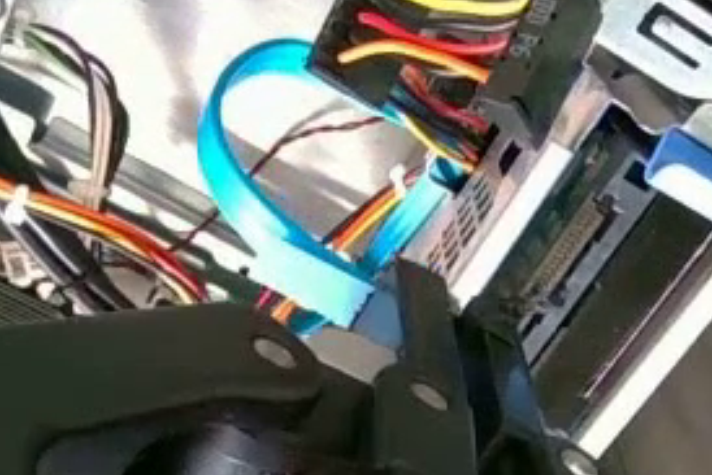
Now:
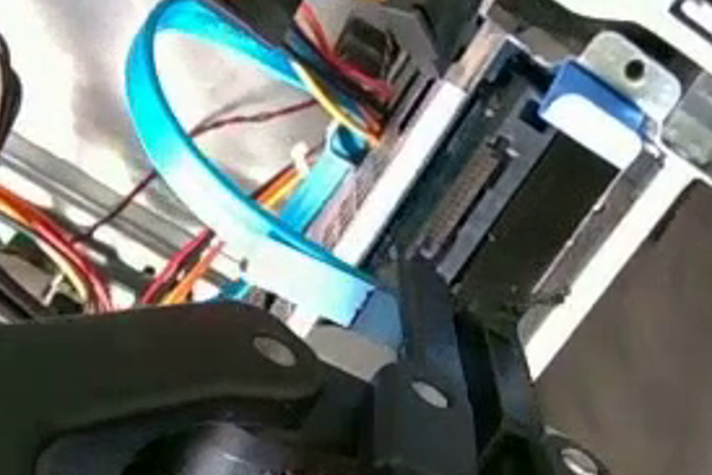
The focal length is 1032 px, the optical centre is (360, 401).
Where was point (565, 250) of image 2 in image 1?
[665, 295]
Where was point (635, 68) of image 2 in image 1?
out of view
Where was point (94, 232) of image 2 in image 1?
[193, 238]
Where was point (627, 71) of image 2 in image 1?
out of view
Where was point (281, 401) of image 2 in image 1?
on the gripper
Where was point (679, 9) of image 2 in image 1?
out of view
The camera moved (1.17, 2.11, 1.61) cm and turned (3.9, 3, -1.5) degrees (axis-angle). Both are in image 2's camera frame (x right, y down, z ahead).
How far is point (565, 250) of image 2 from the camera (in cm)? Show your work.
Same point in image 1: (665, 295)
Lens distortion: small
With the camera's turn undone = (665, 295) rotated by (-3.9, -3, 1.5) degrees = (608, 374)
Shift in y = 374 - 250 = 124 px
Pixels from centre = 374 - 401 = -27 px
Depth = (focal length × move down - pixels from centre × move ahead) / shift = (1032 × 2.11 - (-27) × 1.61) / 124 = (2177.52 - (-43.47)) / 124 = 2220.99 / 124 = 17.9 cm
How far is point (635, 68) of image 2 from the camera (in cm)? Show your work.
Same point in image 1: out of view, so can't triangulate
Depth by eye ≈ 16.2 cm
